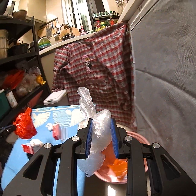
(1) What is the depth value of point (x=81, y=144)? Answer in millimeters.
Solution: Around 73 millimeters
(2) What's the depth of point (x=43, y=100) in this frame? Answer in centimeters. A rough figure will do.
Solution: Around 94 centimeters
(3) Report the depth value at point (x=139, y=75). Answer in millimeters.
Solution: Around 371 millimeters
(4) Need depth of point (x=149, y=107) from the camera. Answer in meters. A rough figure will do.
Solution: Around 0.32 meters
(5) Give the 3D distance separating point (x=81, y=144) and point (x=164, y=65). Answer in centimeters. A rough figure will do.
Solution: Around 24 centimeters
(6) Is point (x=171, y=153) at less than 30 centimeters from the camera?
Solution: Yes
